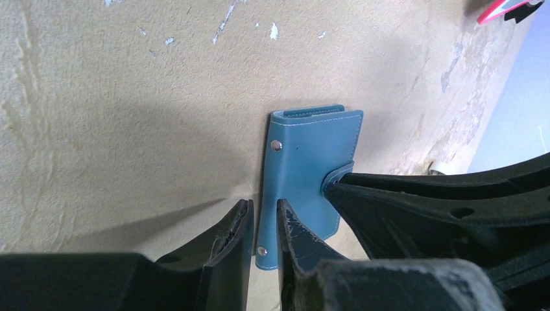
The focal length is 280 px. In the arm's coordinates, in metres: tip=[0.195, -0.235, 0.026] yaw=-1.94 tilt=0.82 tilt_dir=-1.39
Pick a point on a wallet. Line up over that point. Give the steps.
Wallet: pixel (312, 133)
Where the gripper would land: (241, 190)
Gap right in the picture ≈ 0.037 m
Gap up in the picture ≈ 0.031 m
Picture right, in the arm's axes = (cos(yaw), sin(yaw)) = (cos(-1.94), sin(-1.94)) = (-0.361, -0.933)
Picture up, in the arm's axes = (-sin(yaw), cos(yaw)) = (0.933, -0.361)
Move = gap right × picture right + gap up × picture up = 0.037 × (-0.361, -0.933) + 0.031 × (0.933, -0.361) = (0.016, -0.046) m
Target = tip + move = (0.195, -0.235) + (0.016, -0.046) = (0.211, -0.281) m
Length of the move = √(0.016² + (-0.046)²) = 0.049 m
Lined up before the move (within 0.02 m)? 0.049 ≥ 0.02, so no
